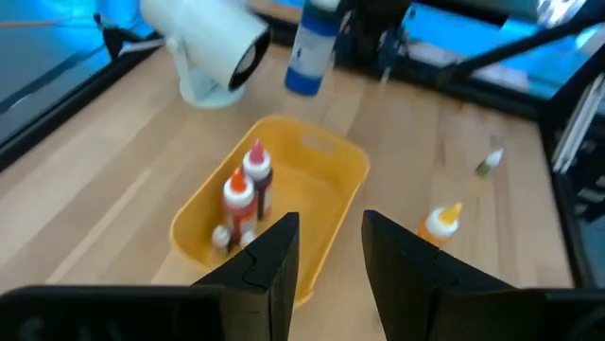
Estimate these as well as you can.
1. If a tool sits on the left side of the pink-tipped bottle at (257, 159) in the camera's view and pushes it sideways, will the pink-tipped bottle at (257, 159) move away from the gripper?
no
2. If the gripper visits the large white cylinder at (223, 34) and then comes home, is the outward part of the trip rightward as seen from the wrist camera?
no
